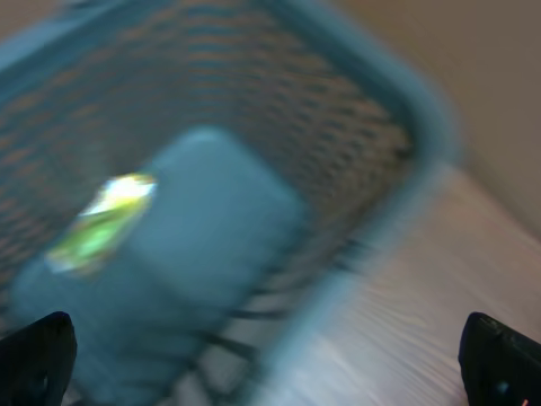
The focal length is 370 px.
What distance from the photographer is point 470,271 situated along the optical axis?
0.573m

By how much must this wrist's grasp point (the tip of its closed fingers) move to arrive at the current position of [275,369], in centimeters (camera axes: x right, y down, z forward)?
(0.6, 6.3, 11.8)

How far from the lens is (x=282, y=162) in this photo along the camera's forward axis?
50.5 cm

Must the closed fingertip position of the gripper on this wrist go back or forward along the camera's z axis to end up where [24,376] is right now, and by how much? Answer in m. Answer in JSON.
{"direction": "back", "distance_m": 0.022}

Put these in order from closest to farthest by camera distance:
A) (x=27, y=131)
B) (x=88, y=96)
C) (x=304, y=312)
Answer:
(x=304, y=312)
(x=27, y=131)
(x=88, y=96)

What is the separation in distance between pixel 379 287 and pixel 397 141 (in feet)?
0.900

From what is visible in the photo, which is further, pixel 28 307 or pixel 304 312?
pixel 28 307

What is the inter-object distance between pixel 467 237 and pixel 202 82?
47.2 cm

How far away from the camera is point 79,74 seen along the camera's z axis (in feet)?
1.016

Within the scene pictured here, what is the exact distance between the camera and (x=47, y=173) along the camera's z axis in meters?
0.362

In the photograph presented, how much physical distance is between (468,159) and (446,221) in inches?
4.81

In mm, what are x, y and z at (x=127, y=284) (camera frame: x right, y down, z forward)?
(-176, 101, 447)

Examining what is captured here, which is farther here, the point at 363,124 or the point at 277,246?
the point at 277,246

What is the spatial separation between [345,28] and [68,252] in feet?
1.297

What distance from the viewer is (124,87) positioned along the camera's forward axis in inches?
14.34

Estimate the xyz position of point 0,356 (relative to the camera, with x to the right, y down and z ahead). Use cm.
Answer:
(-5.2, 3.0, 6.9)

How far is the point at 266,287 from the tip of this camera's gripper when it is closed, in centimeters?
37.8

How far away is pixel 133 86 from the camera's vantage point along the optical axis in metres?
0.373

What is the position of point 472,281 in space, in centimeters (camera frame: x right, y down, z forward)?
(31.1, 12.1, 56.7)

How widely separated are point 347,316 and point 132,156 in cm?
35.9

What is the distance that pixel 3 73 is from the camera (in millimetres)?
259

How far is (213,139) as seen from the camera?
0.543 m

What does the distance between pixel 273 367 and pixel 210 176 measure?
0.347m

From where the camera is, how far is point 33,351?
75 millimetres

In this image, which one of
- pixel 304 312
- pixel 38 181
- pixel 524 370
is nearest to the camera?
pixel 524 370

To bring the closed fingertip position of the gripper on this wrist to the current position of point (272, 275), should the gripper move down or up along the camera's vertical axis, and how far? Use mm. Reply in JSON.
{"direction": "down", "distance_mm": 61}

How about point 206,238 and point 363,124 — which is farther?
point 206,238
